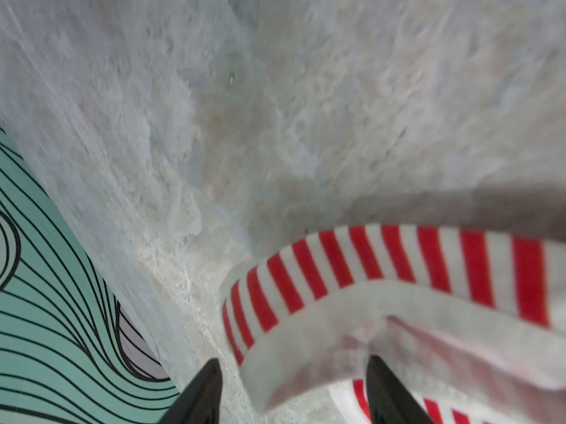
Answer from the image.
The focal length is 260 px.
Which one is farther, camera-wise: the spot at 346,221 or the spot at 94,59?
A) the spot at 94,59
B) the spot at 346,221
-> A
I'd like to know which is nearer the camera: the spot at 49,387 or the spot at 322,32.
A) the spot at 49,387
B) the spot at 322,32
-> B
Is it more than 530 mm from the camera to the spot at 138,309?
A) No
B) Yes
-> A
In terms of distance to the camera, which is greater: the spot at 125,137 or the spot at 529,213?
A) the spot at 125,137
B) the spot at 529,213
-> A
